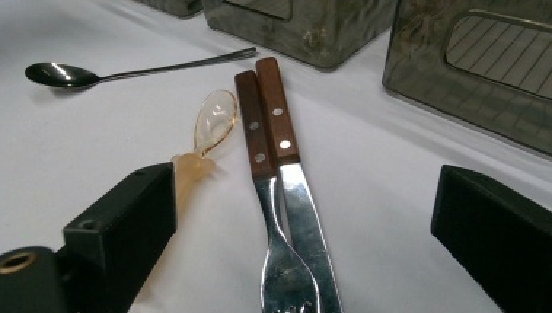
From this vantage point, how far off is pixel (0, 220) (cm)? 17.3 centimetres
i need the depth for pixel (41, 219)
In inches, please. 6.7 inches
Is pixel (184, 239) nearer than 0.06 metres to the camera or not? no
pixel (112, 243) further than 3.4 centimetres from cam yes
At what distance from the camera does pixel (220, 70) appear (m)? 0.251 metres
